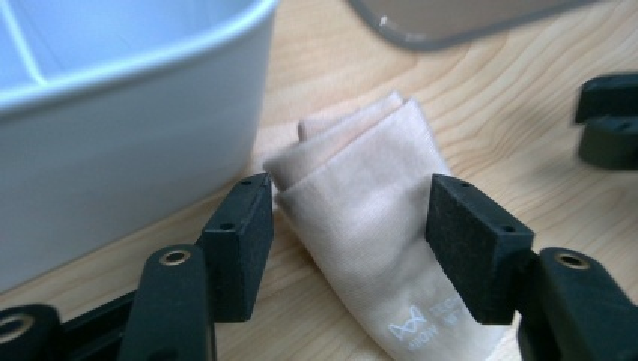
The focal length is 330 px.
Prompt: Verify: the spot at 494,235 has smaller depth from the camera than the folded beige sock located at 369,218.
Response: yes

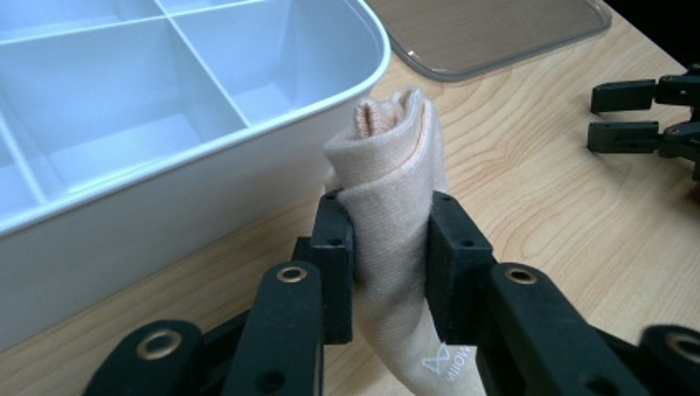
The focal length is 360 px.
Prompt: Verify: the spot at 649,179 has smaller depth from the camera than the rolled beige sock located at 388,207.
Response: no

